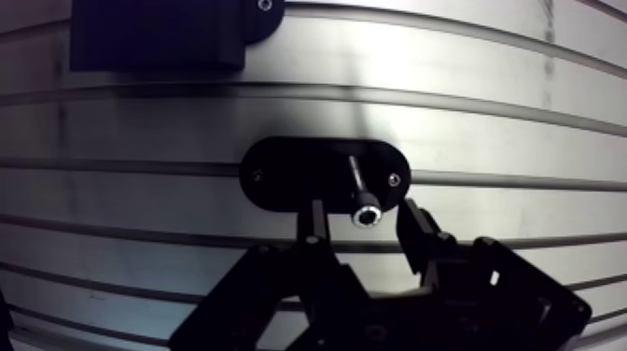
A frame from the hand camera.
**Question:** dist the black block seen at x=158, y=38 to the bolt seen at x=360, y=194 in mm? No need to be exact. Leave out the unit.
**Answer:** 120

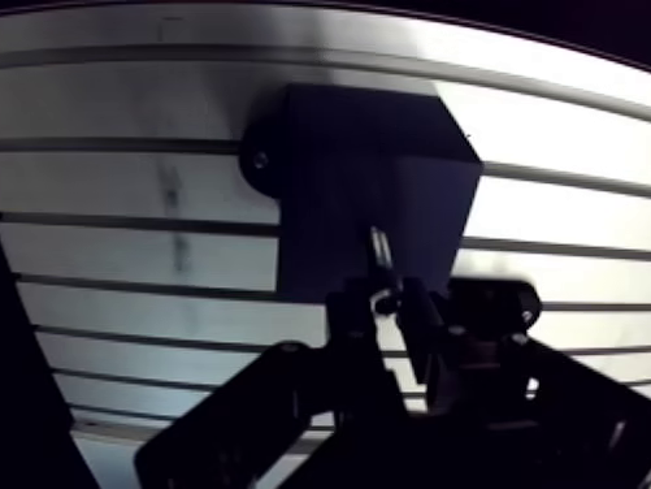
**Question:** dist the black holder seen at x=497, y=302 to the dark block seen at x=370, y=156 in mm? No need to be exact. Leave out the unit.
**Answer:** 172

